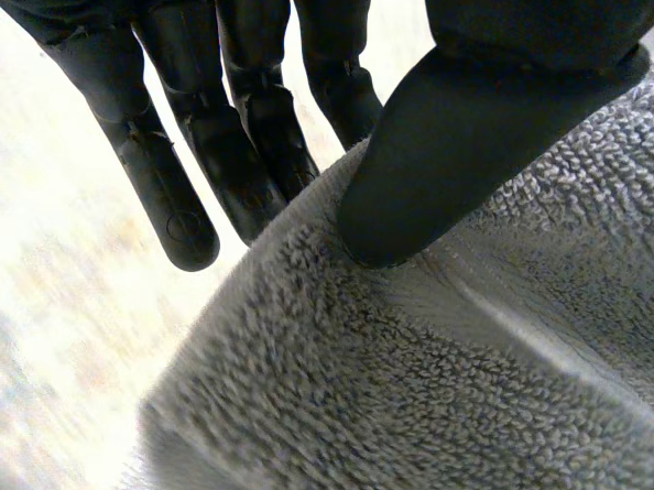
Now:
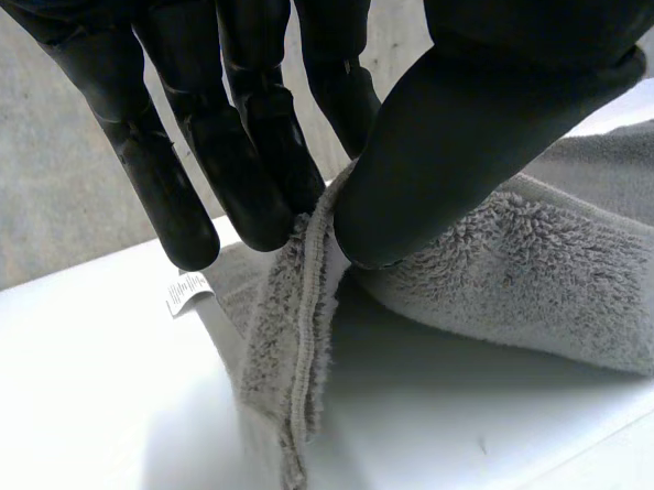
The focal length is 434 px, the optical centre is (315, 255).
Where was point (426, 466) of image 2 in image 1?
out of view
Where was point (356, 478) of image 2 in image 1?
out of view
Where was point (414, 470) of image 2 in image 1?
out of view
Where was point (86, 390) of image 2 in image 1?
out of view
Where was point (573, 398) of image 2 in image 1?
out of view
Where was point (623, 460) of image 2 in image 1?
out of view
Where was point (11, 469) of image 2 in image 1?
out of view
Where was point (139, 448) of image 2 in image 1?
out of view
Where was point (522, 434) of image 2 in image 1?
out of view
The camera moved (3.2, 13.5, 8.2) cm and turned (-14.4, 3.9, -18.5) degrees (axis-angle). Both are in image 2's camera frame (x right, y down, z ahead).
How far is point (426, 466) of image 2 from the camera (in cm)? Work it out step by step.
Match in image 1: out of view, so can't triangulate
Estimated depth ≈ 19.5 cm
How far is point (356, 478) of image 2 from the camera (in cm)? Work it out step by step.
Match in image 1: out of view, so can't triangulate
Estimated depth ≈ 19.7 cm
